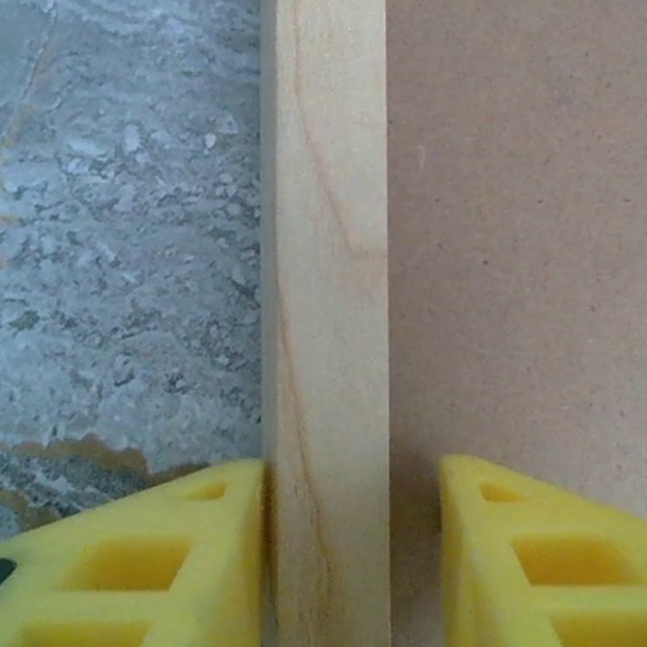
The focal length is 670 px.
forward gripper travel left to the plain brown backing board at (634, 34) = 5.0 cm
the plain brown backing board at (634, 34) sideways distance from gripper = 4.8 cm right
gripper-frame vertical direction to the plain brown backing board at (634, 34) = up
